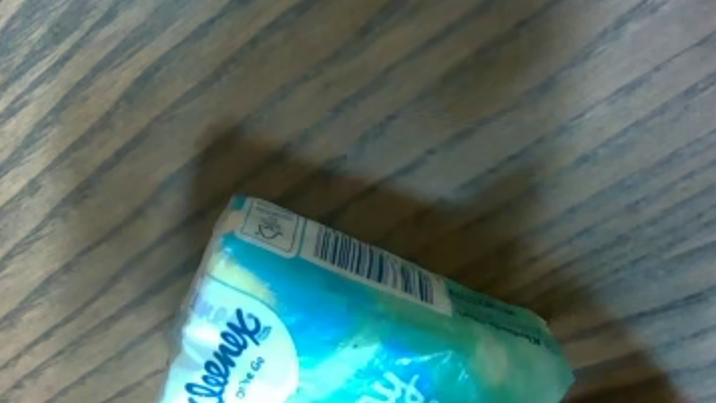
1. what's the real distance the spot at (564,317) to the spot at (396,83)
Roughly is fine. Reply in plain English.
The spot at (564,317) and the spot at (396,83) are 7 cm apart.
2. How far from the camera would you say the spot at (259,155) is? Roughly is fine. Reply in plain English.
In camera coordinates, the spot at (259,155) has a depth of 14 cm.
3. What's the camera depth reading for the spot at (416,221)? Roughly is fine. Reply in plain English.
The range from the camera to the spot at (416,221) is 15 cm.
4. How far does the spot at (596,265) sit from the spot at (416,221)? Roughly is fine. Reply in plain English.
In the real scene, the spot at (416,221) and the spot at (596,265) are separated by 4 cm, point to point.
5. What is the depth value of the spot at (512,85)? Roughly is fine. Reply in plain English.
The camera's distance to the spot at (512,85) comes out to 14 cm.
6. Depth estimate for the spot at (596,265), please. Roughly is fine. Reply in plain English.
Along the camera's viewing axis, the spot at (596,265) is 15 cm out.
7. Please tell me the depth of the spot at (564,317) as seen from the camera. Roughly is fine. Reply in plain English.
From the look of it, the spot at (564,317) is 16 cm from the camera.
8. Say the depth of the spot at (396,83). Roughly is fine. Reply in plain English.
The distance from the camera to the spot at (396,83) is 14 cm.
